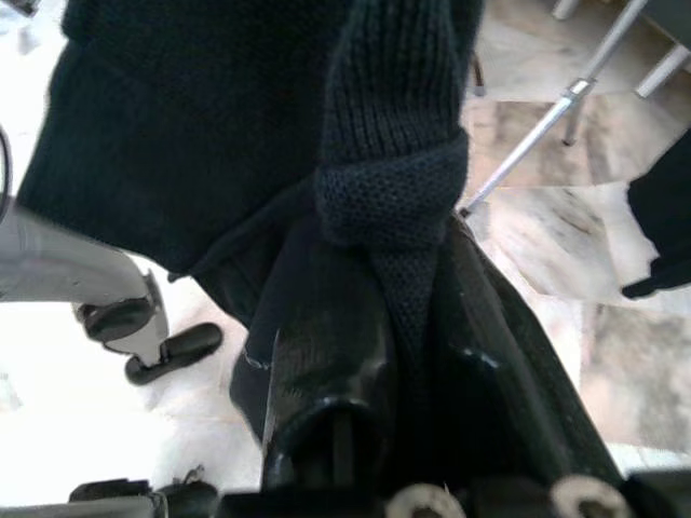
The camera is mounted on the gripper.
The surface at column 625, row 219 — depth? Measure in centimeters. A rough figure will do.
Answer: 113 cm
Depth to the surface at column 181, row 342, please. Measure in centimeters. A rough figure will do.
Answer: 85 cm
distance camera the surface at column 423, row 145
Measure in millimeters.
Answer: 61 mm
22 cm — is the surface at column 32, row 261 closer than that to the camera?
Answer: no
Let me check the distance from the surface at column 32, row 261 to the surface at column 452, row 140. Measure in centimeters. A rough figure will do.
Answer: 41 cm
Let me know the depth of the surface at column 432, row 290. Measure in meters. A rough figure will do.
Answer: 0.06 m
